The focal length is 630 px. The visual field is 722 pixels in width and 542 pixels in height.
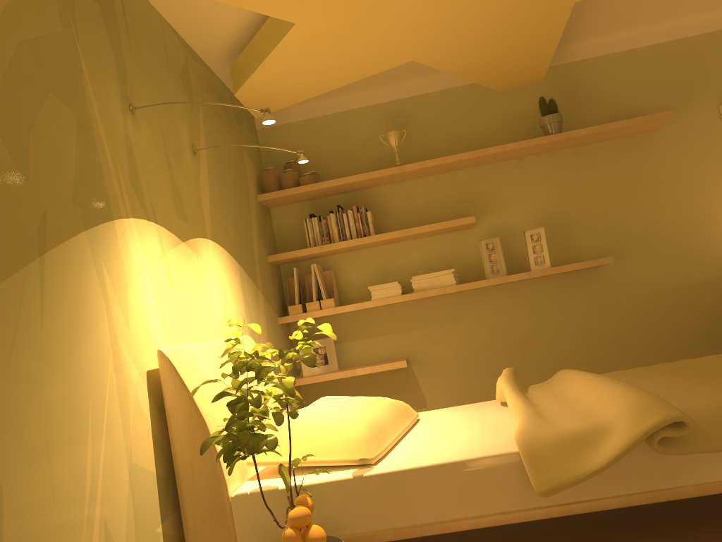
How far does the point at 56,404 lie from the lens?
1.56 m

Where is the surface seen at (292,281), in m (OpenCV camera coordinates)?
(-0.46, 0.07, 4.22)

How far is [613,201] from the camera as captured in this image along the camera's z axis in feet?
13.3

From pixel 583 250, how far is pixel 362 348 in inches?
62.3

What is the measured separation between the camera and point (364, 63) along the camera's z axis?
320 centimetres

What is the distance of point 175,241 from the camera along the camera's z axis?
253cm

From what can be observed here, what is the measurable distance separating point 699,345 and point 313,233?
8.38ft

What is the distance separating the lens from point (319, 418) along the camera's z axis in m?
2.28

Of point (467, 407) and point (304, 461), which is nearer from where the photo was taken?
point (304, 461)

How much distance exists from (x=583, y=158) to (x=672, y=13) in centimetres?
102

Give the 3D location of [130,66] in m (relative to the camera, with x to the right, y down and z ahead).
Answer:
(-0.89, -0.79, 2.41)

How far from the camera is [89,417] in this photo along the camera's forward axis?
1699 millimetres

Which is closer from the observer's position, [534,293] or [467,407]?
[467,407]

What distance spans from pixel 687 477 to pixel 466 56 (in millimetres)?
2346

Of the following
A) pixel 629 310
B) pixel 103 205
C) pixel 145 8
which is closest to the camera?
pixel 103 205

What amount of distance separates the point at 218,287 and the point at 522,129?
2.35 meters

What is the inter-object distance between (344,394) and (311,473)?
2250 mm

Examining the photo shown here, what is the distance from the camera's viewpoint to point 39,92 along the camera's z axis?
1750 mm

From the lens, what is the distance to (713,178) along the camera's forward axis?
13.1 ft

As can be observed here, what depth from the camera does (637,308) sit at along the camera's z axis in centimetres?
401

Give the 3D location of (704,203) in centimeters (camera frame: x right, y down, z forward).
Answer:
(219, -43, 400)

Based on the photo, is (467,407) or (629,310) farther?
(629,310)

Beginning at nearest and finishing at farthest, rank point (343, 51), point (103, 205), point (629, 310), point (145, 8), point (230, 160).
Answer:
1. point (103, 205)
2. point (145, 8)
3. point (343, 51)
4. point (230, 160)
5. point (629, 310)
